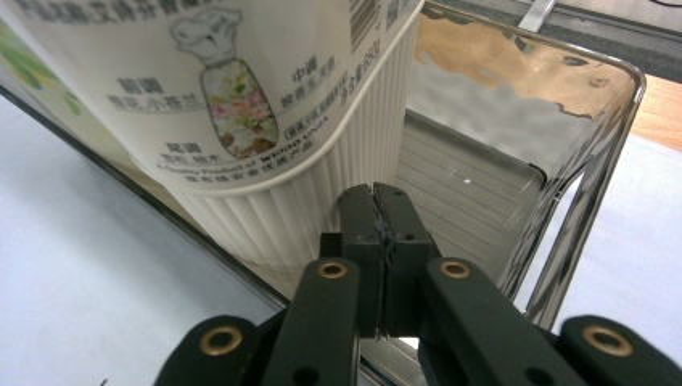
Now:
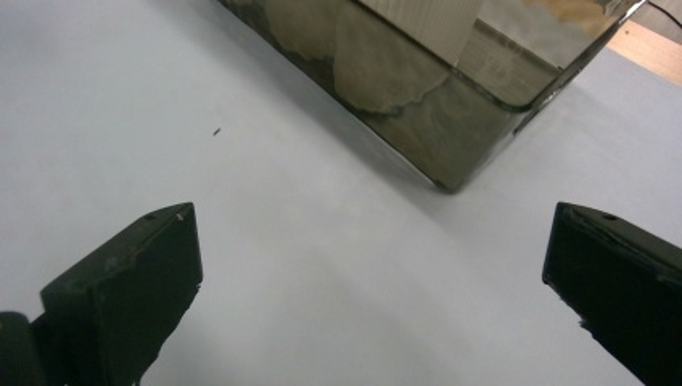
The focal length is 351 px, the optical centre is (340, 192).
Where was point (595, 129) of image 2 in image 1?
[597, 246]
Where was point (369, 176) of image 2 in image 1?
out of view
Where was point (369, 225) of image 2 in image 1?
out of view
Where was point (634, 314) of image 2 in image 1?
on the gripper
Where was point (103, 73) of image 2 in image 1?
out of view
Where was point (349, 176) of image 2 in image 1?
out of view
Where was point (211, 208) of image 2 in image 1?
out of view
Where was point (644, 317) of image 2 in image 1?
on the gripper
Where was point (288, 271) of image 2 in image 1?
out of view
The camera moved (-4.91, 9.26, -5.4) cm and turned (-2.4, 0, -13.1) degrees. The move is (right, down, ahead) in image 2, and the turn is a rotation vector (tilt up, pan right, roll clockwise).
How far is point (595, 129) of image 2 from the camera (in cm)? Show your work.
In image 1: (597, 246)
Lens distortion: small
Corrected for the turn = (597, 246) rotated by (2.4, 0, 13.1) degrees = (578, 287)
Disparity in y = 287 - 129 = 158 px
Pixels from centre = 287 - 192 = 95 px
Depth = (focal length × move down - pixels from centre × move ahead) / disparity = (351 × 9.26 - 95 × (-5.4)) / 158 = (3250.26 - (-513)) / 158 = 3763.26 / 158 = 23.8 cm
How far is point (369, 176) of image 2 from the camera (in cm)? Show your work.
In image 1: out of view, so can't triangulate
Depth by eye ≈ 20.8 cm
